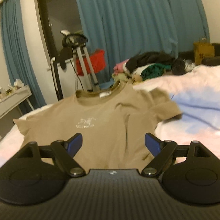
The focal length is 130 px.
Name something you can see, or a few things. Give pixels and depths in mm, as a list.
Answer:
- bed (205, 118): 264 mm

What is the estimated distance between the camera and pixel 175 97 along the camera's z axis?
1.281ft

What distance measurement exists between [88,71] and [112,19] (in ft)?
2.12

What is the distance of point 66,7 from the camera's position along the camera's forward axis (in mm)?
1211

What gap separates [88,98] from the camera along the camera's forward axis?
19.30 inches

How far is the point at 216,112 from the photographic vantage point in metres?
0.27

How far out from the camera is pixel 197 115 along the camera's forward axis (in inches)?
11.19

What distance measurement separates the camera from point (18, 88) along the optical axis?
1438mm

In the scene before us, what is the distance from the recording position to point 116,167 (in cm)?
20.6

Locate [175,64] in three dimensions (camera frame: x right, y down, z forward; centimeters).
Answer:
(59.6, -41.8, 99.2)

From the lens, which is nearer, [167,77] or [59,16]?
[167,77]

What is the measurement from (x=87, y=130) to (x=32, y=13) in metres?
1.97

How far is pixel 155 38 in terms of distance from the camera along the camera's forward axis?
3.699 feet

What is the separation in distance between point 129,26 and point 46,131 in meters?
1.28

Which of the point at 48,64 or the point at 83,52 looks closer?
the point at 83,52

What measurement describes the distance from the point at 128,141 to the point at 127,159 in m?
0.05

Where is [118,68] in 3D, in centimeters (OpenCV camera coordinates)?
(7.8, -41.6, 122.7)

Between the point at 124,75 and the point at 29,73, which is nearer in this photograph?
the point at 124,75
